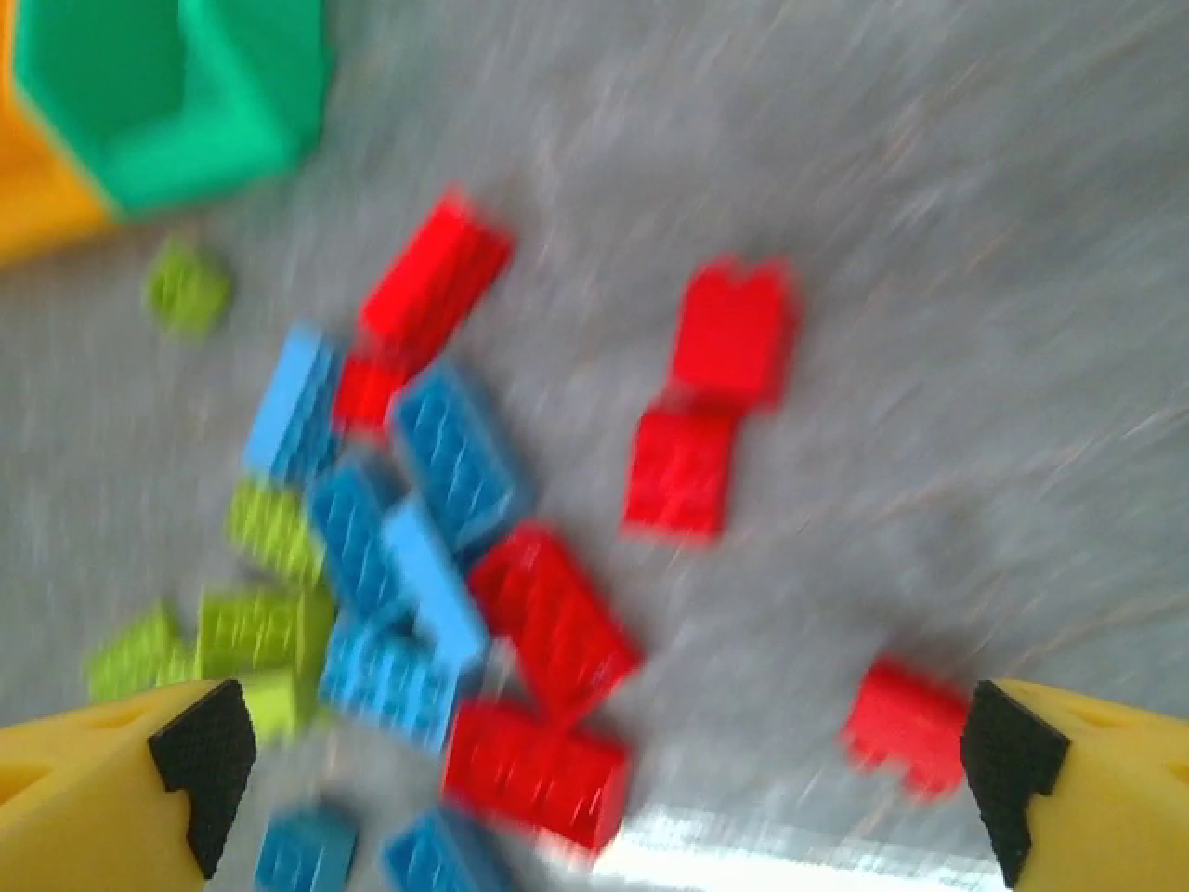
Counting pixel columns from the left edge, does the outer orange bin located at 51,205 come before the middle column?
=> yes
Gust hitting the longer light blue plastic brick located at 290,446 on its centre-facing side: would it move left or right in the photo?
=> left
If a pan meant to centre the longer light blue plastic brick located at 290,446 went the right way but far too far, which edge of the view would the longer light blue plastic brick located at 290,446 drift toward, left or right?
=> right
